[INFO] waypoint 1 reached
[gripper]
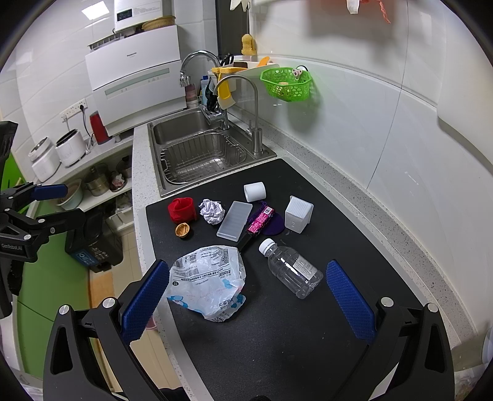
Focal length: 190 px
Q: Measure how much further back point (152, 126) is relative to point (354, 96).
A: 0.611 m.
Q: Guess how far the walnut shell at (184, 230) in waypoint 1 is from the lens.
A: 0.413 m.
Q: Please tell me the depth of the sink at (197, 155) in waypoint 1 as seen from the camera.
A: 0.826 m.
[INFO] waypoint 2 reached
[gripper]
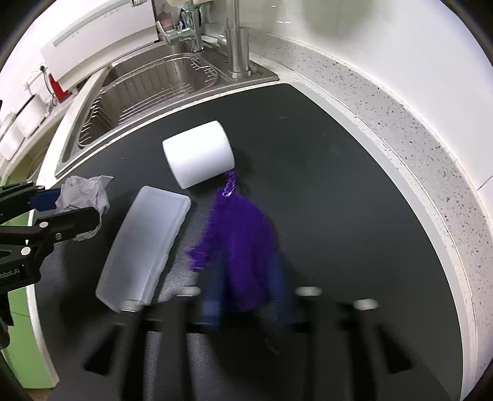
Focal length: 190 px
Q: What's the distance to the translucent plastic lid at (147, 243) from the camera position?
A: 0.125 m.
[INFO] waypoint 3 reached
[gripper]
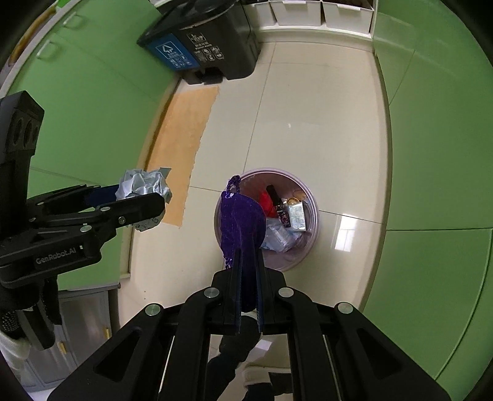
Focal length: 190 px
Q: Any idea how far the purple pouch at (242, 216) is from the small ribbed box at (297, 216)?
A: 0.367 m.
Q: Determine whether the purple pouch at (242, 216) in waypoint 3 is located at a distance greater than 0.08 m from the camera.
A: Yes.
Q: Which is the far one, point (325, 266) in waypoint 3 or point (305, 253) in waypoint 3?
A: Point (325, 266) in waypoint 3.
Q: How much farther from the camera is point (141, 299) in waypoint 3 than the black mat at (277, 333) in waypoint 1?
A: 0.448 m.
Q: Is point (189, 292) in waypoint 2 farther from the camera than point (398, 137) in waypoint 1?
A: No.
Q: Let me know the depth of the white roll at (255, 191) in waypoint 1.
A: 0.450 m.
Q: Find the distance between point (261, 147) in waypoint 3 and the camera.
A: 0.600 m.
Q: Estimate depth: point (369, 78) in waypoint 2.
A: 0.158 m.
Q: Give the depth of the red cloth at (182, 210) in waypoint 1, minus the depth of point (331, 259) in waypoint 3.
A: -0.103 m.
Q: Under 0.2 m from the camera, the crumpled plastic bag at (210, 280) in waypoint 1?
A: No.
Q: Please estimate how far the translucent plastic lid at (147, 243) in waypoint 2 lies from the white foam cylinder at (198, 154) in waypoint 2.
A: 0.075 m.
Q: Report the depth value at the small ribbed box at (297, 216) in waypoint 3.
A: 0.461 m.
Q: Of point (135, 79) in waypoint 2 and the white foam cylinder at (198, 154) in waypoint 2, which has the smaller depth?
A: The white foam cylinder at (198, 154) in waypoint 2.
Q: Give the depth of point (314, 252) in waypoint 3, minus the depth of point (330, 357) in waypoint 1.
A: 0.291 m.
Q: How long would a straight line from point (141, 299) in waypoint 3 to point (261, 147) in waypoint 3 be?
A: 0.844 m.
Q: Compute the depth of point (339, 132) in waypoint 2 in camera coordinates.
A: 0.188 m.
